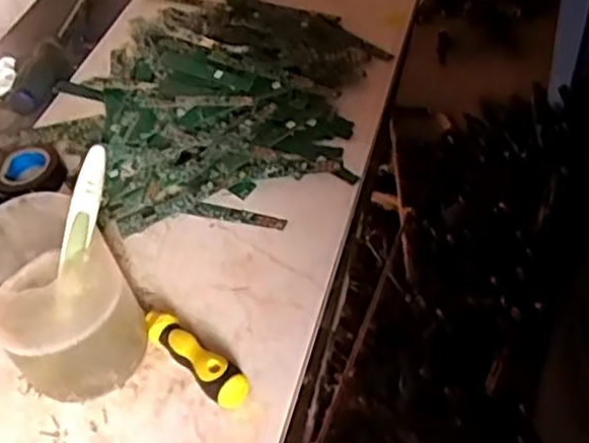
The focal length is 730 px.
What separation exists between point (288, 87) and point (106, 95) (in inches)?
6.42

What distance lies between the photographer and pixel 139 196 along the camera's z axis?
1.795 feet

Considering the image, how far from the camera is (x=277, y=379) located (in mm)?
430

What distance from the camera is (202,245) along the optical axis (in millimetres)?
509

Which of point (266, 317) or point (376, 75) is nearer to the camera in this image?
point (266, 317)

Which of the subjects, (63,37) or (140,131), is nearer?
(140,131)

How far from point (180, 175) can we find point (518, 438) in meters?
0.490

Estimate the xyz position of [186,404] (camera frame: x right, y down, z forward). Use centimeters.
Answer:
(-6.2, 10.4, 42.6)

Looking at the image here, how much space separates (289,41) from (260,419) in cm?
34.5

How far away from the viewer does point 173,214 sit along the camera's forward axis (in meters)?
0.532

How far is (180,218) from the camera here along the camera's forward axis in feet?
1.735

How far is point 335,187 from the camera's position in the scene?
0.523 m

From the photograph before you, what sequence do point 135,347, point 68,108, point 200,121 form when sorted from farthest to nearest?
point 68,108 > point 200,121 > point 135,347

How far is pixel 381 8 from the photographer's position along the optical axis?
648 mm

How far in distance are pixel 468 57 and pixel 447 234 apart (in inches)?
17.11

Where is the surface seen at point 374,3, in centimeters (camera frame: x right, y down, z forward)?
(7.3, -20.0, 66.1)

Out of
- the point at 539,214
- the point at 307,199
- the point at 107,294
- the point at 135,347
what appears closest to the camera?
the point at 107,294

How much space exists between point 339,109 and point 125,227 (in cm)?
18.5

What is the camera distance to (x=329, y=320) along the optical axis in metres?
0.462

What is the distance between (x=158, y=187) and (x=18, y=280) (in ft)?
0.469

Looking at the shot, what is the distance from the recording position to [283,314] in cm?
46.0

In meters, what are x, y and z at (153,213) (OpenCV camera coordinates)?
(-0.101, -0.006, 0.532)

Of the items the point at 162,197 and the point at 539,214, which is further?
the point at 539,214
